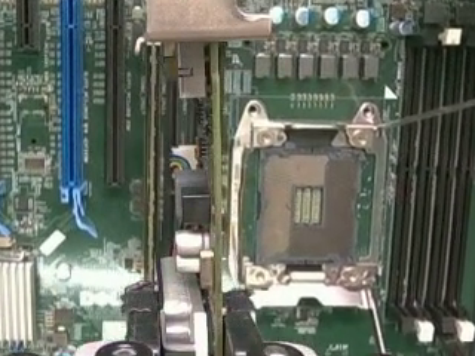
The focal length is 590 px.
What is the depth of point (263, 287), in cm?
28.8
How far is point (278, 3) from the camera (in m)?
0.277
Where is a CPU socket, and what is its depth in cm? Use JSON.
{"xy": [309, 202], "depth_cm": 29.0}
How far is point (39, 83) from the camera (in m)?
0.280
